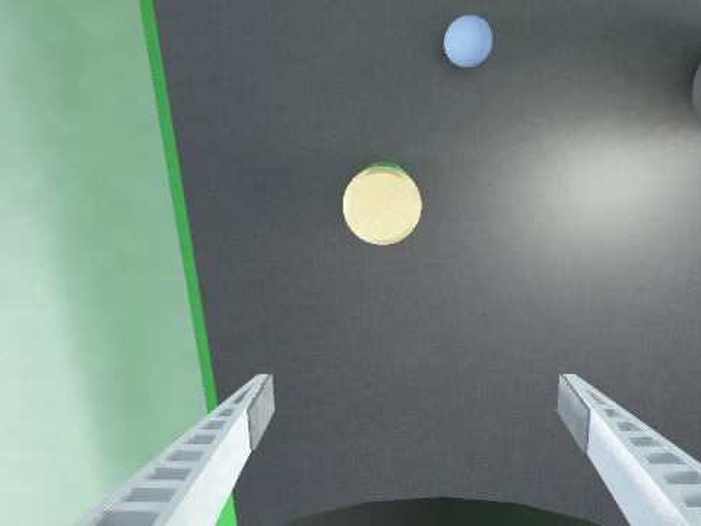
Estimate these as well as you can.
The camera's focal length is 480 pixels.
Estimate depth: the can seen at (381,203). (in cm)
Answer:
Its depth is about 32 centimetres.
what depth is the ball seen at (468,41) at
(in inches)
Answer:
Around 15 inches.
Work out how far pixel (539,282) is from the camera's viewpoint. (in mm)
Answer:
I'd estimate 459 millimetres.
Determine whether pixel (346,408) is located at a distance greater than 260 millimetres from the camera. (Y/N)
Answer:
Y
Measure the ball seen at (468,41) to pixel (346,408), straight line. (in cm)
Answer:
They're about 37 centimetres apart.
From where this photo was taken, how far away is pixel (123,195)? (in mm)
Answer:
Estimated at 960 millimetres.
